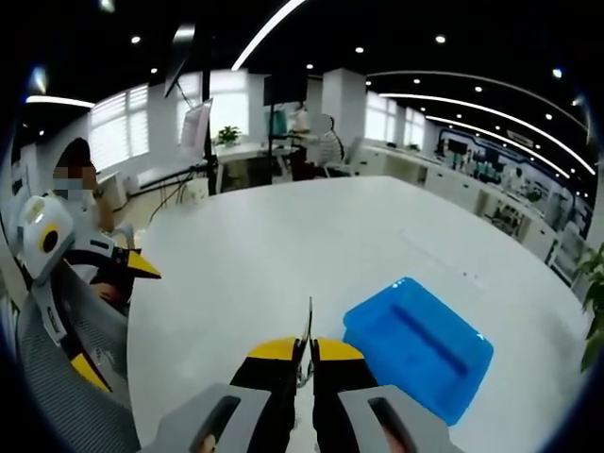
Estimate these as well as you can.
Is it the container at (421, 344) or the surface at (237, 118) that's closer to the camera? Tell me briefly. Answer: the container at (421, 344)
Range to the surface at (315, 318)? Tell me briefly. Answer: 24.8 cm, roughly.
Is the surface at (460, 176) nearer to the camera than the surface at (381, 107), or the other way round? Tell me briefly. Answer: Pretty sure it's the surface at (460, 176).
